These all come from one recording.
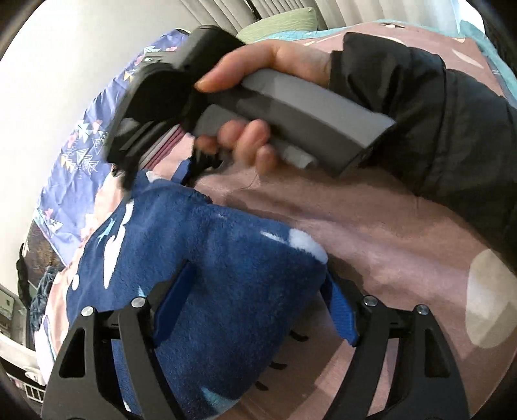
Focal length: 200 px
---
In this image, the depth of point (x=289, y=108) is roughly 9.1 cm.
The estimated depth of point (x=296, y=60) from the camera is 9.1 cm.
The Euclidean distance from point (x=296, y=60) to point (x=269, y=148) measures 5.7 cm.
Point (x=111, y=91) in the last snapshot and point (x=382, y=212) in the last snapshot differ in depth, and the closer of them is point (x=382, y=212) in the last snapshot.
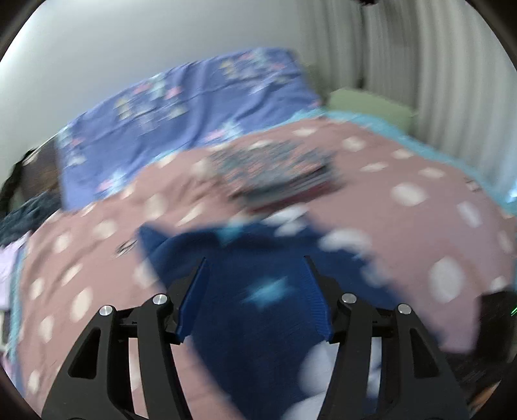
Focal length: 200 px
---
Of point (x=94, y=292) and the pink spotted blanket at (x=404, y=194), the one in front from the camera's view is point (x=94, y=292).
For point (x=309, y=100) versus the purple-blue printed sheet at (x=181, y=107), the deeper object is point (x=309, y=100).
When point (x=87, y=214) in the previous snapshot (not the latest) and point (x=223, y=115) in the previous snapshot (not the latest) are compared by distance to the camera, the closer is point (x=223, y=115) in the previous snapshot (not the latest).
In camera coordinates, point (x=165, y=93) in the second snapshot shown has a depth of 77.8 cm.
